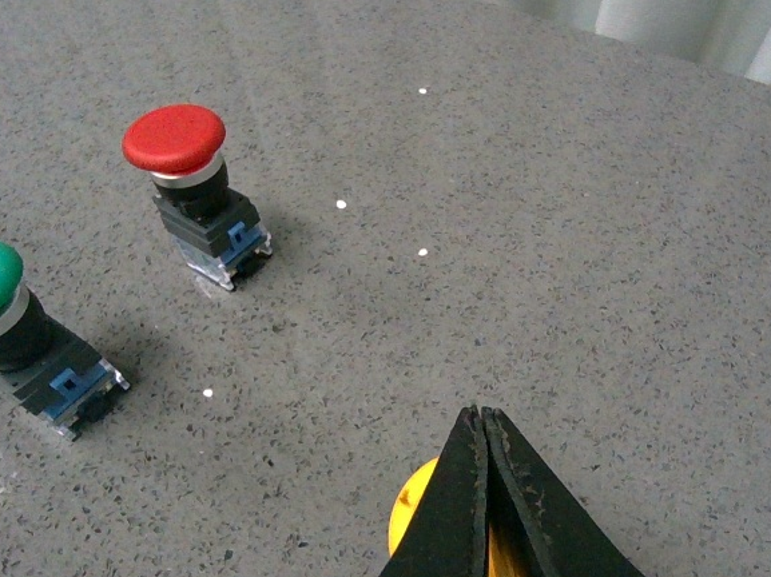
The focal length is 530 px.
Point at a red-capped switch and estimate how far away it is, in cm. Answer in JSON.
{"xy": [214, 225], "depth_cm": 21.9}
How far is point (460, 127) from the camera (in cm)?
31.1
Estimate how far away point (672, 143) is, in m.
0.301
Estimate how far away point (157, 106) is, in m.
0.330
